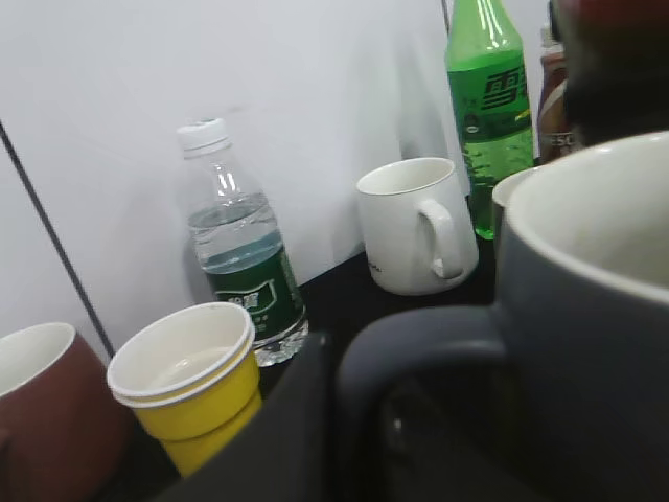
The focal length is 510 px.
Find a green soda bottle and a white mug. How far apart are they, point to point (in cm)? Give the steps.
Green soda bottle: at (487, 99), depth: about 39.2 cm
White mug: at (414, 225), depth: about 37.0 cm
Offset across the image: about 11.2 cm
Depth offset = 39.2 - 37.0 = 2.2 cm
Total distance = sqrt(offset across the image^2 + depth offset^2) = sqrt(11.2^2 + 2.2^2) = 11.4 cm
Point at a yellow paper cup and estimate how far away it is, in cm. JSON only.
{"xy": [193, 381], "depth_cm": 21.9}
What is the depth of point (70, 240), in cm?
35.3
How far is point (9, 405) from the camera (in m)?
0.25
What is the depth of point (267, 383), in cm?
33.4
